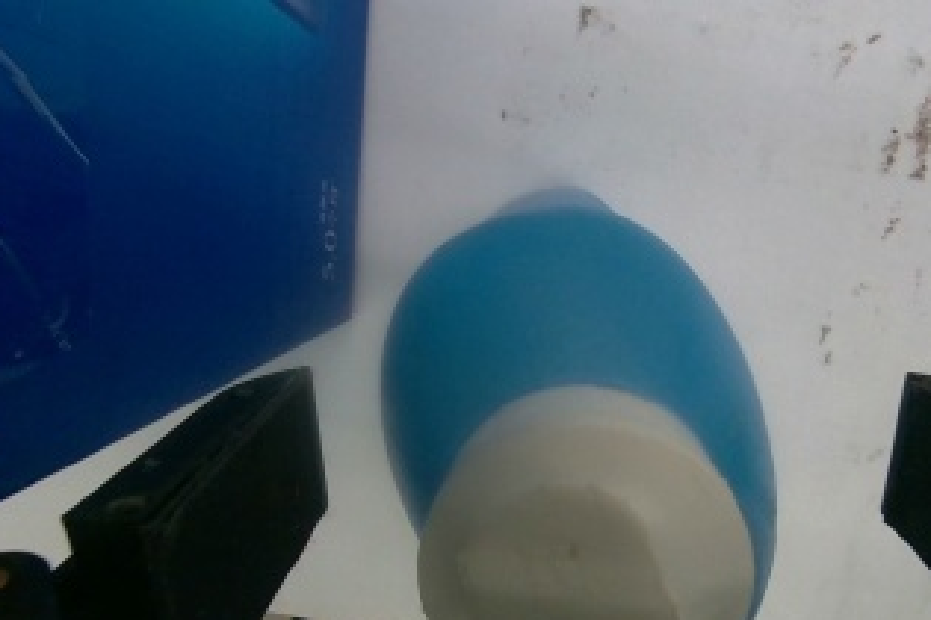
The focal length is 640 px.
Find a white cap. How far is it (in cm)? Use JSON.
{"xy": [577, 544], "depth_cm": 5.4}
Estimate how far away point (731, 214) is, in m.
0.235
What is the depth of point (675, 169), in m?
0.232
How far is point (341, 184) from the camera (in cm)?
21.9
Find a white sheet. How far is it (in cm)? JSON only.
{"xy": [737, 146], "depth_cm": 23.0}
